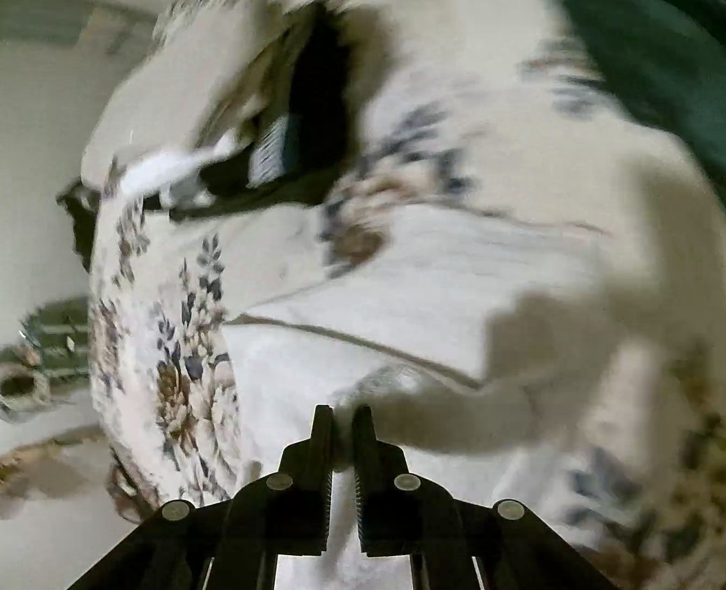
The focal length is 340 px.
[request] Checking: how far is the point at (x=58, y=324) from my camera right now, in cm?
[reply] 126 centimetres
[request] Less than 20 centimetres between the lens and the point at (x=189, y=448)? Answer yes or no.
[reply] No
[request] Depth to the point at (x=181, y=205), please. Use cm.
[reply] 35 centimetres
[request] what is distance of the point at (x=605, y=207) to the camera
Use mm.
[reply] 175 millimetres
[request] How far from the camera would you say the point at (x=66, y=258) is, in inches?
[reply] 57 inches
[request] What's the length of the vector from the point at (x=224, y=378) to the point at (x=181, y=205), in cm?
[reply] 22 centimetres
